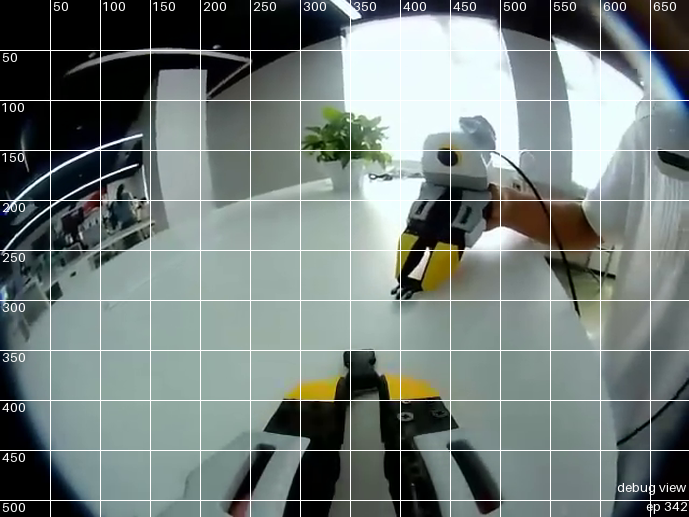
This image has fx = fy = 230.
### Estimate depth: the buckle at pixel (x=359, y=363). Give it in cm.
12.5

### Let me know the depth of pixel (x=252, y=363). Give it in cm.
13.5

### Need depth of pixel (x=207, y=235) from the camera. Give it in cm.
45.5

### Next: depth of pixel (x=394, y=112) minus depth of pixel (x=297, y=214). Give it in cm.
129.2

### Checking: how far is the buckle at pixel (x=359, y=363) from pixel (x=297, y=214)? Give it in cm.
45.8

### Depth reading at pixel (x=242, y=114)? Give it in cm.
196.3

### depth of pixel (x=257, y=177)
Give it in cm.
229.6

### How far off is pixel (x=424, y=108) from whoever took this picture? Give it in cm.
168.8

